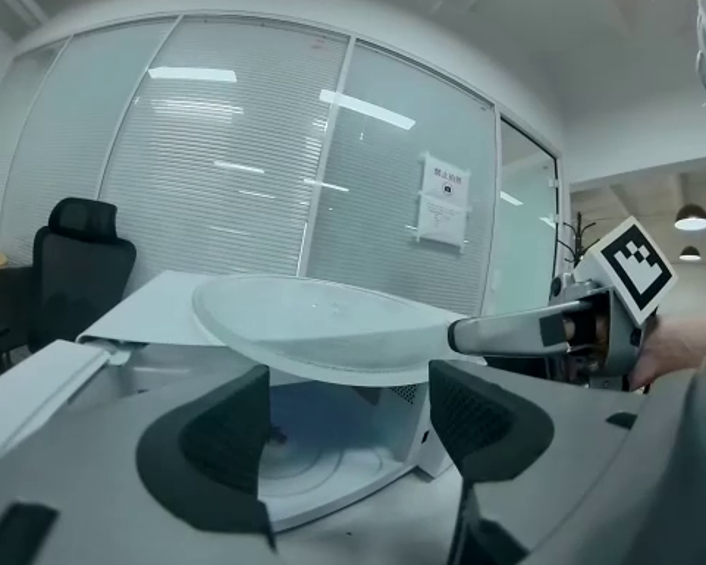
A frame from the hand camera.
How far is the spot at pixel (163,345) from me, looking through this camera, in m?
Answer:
It's about 0.098 meters away.
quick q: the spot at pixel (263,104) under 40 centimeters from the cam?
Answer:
No.
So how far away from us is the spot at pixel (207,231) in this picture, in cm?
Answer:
I'd estimate 81.3 centimeters.
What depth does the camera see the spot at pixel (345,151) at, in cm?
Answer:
It's roughly 91.6 centimeters from the lens.
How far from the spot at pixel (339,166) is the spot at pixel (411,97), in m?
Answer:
My estimate is 0.624 meters.
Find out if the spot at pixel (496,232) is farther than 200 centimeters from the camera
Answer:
No.
